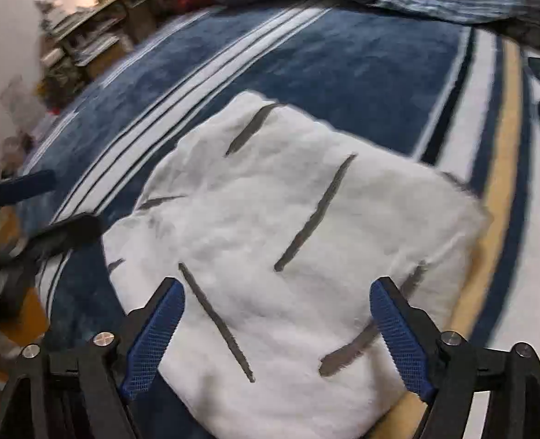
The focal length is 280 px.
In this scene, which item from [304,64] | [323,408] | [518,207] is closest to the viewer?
[323,408]

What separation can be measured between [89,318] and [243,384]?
165mm

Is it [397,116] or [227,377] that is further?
[397,116]

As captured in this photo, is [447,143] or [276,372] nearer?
[276,372]

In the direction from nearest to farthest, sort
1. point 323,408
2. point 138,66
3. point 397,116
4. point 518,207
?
point 323,408 → point 518,207 → point 397,116 → point 138,66

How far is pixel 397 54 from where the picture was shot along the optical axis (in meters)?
0.267

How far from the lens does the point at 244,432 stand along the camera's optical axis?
11.2 cm

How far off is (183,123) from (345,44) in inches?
8.92

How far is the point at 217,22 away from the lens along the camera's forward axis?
0.487 meters

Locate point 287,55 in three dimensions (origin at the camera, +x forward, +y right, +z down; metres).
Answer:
(0.320, 0.022, -0.209)

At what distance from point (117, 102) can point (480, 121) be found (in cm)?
52.0

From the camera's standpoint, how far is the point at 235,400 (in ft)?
0.405

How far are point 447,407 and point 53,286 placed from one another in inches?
13.44

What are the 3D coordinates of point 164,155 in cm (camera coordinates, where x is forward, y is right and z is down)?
(28.5, -11.4, -6.8)

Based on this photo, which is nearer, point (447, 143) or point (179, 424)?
point (179, 424)

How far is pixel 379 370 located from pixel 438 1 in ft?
1.743

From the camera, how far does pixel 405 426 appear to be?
109 mm

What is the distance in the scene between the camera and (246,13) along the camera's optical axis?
0.473m

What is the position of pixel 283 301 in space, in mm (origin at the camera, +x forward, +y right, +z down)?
(146, 7, 43)

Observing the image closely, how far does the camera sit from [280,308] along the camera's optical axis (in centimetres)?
14.5

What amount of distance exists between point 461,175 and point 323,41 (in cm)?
26.4

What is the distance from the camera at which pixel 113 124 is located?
37.4 cm

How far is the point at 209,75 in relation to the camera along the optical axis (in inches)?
13.86
